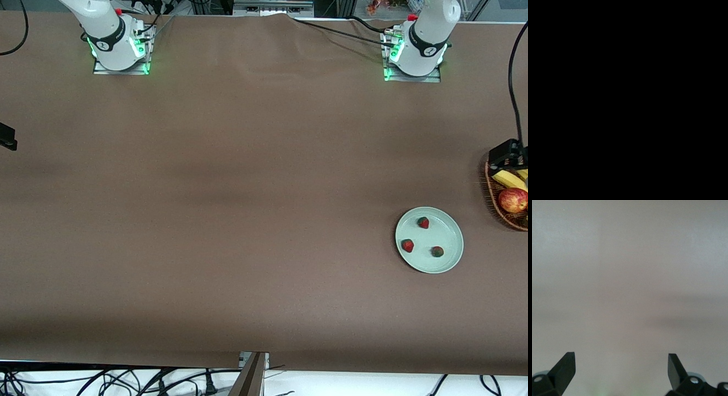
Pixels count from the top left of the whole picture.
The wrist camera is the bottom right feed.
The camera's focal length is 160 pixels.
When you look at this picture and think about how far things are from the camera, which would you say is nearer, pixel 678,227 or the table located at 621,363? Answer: pixel 678,227
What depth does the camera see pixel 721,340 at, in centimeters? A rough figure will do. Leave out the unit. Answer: 58
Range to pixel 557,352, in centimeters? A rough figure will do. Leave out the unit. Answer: 60
